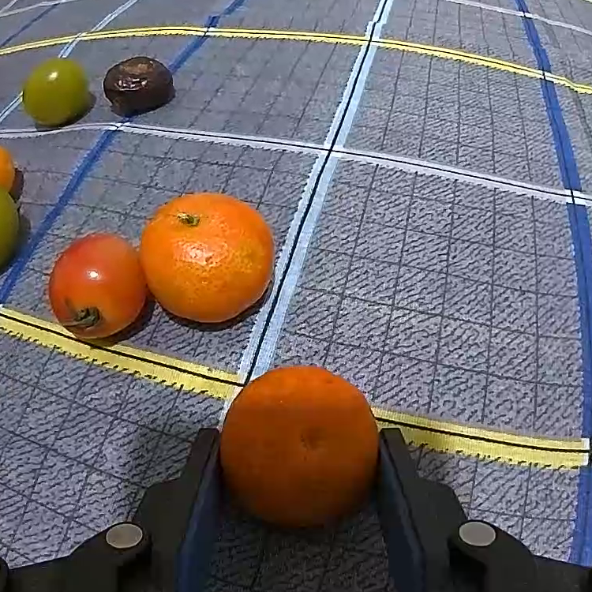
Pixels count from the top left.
Suppose the image is a map with north at the top. Is the red tomato located at (95, 290) north of the orange located at (297, 432)?
=> Yes.
Which would be the incorrect pick if the instruction was 'take the one on the right in this view', the red tomato located at (95, 290) or the orange located at (297, 432)?
=> The red tomato.
